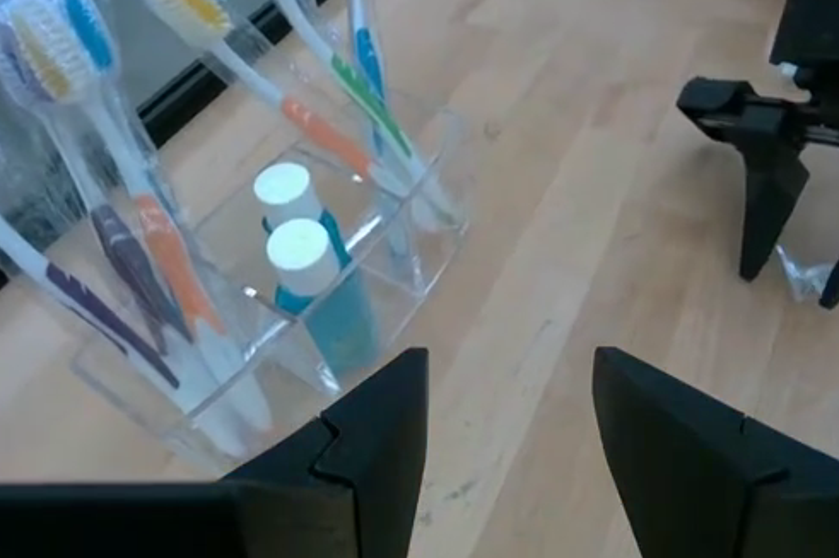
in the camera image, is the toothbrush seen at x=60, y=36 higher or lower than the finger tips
Higher
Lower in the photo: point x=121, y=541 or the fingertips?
Point x=121, y=541
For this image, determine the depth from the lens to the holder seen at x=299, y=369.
22.9 cm
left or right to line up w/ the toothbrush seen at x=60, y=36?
Left
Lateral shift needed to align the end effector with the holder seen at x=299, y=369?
Left 7.6 cm
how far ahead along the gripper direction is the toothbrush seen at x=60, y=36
7.6 cm
